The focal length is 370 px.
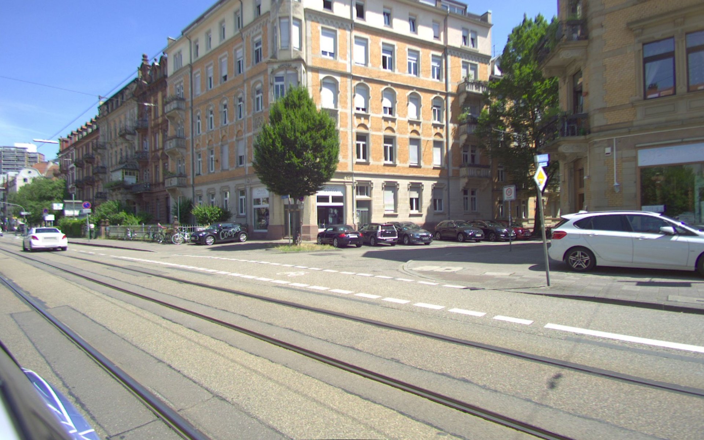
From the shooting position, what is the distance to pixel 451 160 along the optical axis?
33.1 meters

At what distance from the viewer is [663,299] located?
6336mm

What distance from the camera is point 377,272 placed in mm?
11201

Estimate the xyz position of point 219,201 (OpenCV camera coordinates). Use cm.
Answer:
(-1145, -148, 3281)

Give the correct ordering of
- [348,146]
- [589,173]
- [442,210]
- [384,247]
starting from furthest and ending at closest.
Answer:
[442,210] → [348,146] → [384,247] → [589,173]

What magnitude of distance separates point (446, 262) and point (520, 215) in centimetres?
2841

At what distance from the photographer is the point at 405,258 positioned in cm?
1589

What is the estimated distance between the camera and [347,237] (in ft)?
69.7

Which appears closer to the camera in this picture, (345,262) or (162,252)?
(345,262)

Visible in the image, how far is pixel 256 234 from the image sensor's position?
28.8 m

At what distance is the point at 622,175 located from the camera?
13.3m

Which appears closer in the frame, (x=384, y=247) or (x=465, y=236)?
(x=384, y=247)

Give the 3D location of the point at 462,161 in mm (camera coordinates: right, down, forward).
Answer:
(10663, -5143, 33706)

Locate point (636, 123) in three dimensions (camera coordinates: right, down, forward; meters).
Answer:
(10.34, -3.31, 13.03)

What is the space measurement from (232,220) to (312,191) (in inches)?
503

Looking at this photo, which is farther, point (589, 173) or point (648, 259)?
point (589, 173)

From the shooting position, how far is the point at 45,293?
7903 millimetres

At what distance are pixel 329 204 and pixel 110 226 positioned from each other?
907 inches

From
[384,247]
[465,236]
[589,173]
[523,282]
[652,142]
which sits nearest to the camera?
[523,282]

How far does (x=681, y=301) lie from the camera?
6.22 m

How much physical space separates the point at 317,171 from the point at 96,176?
161 feet

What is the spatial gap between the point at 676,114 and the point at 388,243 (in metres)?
14.2

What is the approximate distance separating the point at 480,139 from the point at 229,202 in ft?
71.5
